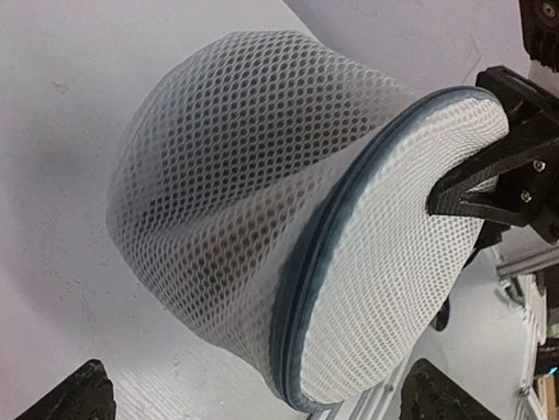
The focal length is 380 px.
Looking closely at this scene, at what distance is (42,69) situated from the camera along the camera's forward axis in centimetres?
31.2

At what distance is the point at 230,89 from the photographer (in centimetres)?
14.8

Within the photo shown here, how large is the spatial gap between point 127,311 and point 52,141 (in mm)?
171

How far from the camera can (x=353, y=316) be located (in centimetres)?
13.8

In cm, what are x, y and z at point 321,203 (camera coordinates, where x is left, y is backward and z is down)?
(-1.2, -10.6, -0.2)

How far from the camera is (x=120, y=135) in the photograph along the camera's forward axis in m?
0.35

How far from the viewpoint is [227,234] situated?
0.431ft

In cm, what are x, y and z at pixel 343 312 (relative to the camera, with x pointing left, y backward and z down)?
(-2.3, -13.1, 3.7)

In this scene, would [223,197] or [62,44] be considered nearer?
[223,197]

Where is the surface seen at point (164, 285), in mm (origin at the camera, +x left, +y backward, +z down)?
(49, -154, 33)

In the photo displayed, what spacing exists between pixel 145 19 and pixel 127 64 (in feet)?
0.29

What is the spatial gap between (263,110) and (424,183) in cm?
7.1

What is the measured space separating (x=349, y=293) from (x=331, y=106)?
2.72 inches

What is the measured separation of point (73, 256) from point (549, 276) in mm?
2424

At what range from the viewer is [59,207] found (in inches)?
11.30

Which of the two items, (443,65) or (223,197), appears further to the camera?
(443,65)

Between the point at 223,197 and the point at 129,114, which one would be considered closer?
the point at 223,197

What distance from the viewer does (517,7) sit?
1.544 feet

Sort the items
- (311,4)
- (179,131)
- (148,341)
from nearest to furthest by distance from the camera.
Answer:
(179,131) → (148,341) → (311,4)

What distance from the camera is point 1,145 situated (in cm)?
26.7

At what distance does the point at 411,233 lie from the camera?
0.15 m

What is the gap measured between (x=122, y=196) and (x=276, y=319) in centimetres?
9.6

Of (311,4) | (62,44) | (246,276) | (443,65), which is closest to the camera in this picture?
(246,276)
